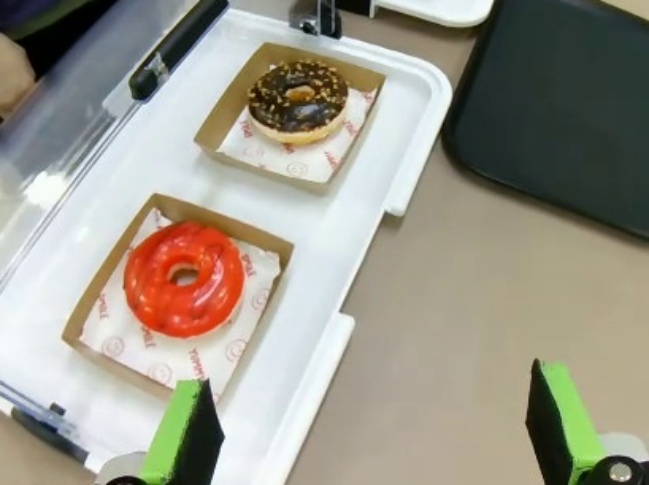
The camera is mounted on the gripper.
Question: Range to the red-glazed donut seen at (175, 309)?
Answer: The camera is separated from the red-glazed donut seen at (175, 309) by 15.7in.

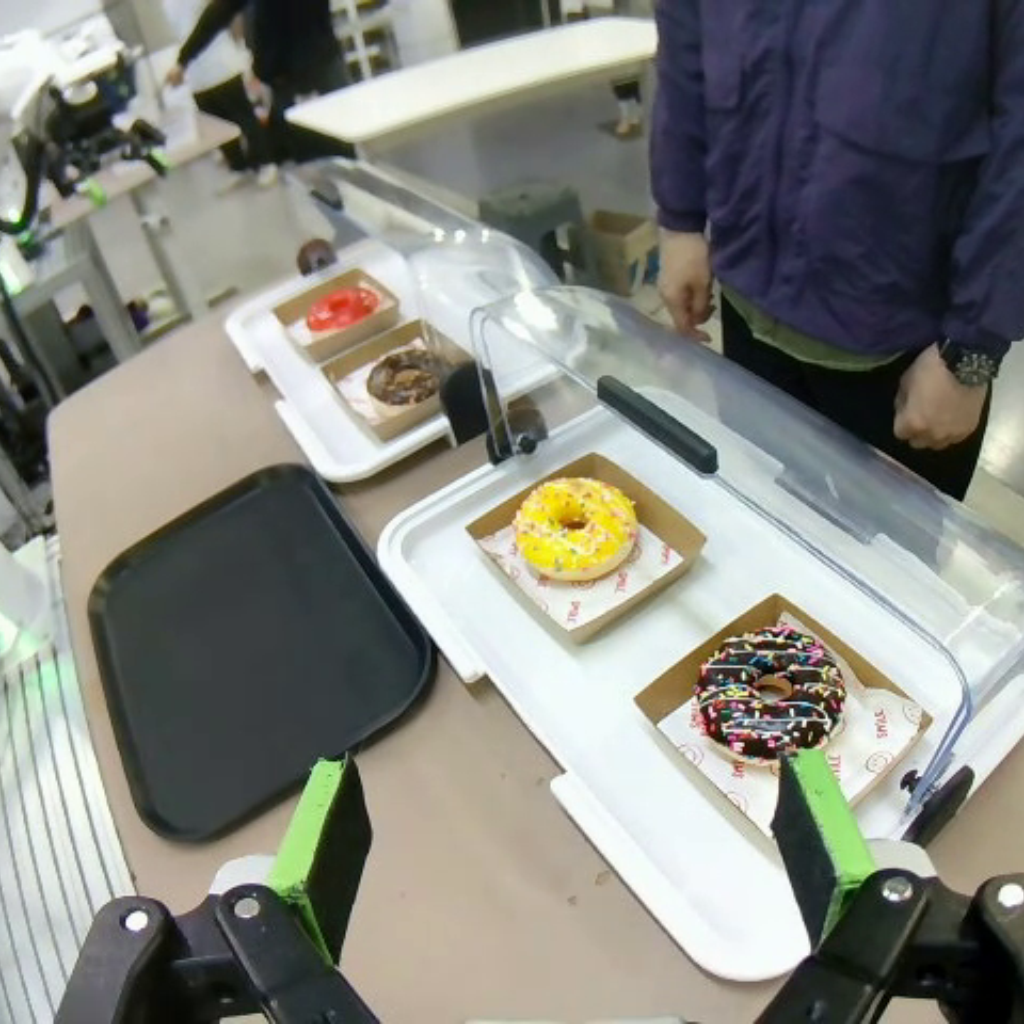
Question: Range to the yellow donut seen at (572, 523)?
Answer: The camera is separated from the yellow donut seen at (572, 523) by 23.2in.

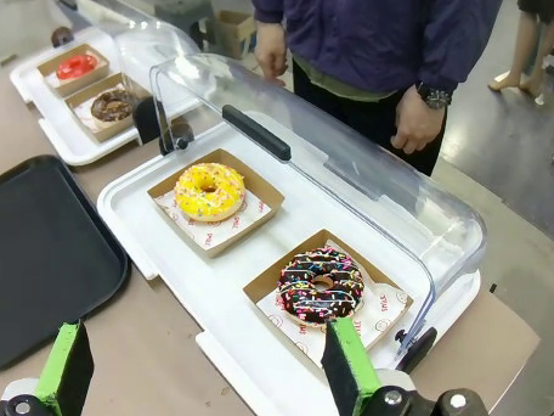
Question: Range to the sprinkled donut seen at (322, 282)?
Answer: The camera is separated from the sprinkled donut seen at (322, 282) by 18.0in.

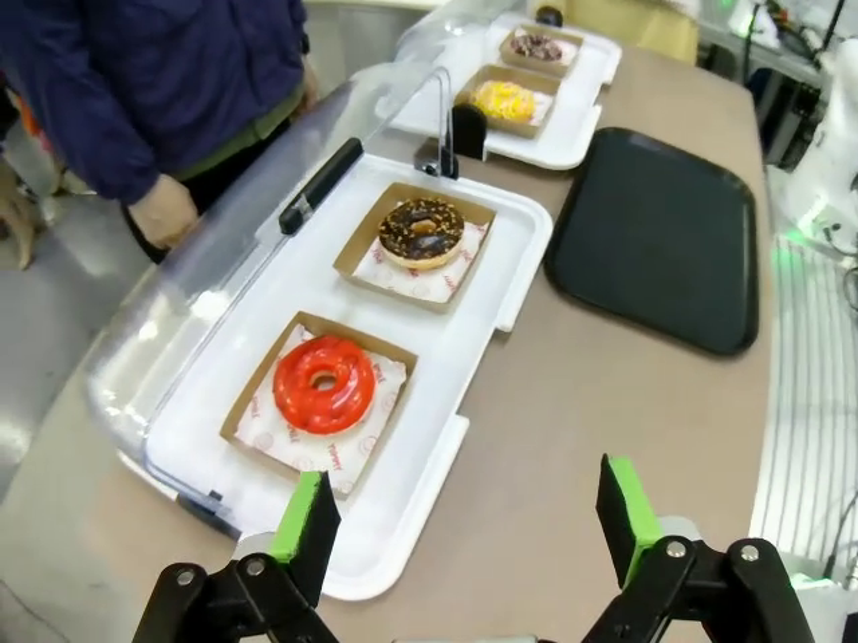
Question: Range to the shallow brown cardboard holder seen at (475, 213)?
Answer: The camera is separated from the shallow brown cardboard holder seen at (475, 213) by 21.4in.

